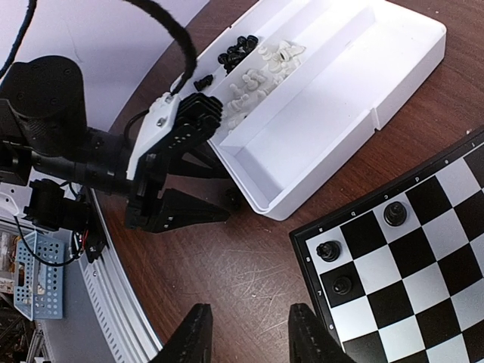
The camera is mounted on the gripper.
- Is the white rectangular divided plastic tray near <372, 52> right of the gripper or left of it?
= right
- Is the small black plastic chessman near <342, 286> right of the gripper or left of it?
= right
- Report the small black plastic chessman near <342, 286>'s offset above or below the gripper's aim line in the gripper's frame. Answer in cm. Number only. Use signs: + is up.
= -7
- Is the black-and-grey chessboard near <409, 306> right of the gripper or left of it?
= right
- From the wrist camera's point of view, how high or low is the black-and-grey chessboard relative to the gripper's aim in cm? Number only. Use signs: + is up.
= -7
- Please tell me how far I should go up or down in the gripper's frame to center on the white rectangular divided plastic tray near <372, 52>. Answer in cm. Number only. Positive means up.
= 12
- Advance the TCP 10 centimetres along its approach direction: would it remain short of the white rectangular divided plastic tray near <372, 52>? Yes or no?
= Yes.
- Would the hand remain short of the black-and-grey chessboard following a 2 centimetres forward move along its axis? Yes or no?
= Yes.
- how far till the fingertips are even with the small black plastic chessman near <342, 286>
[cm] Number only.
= 7
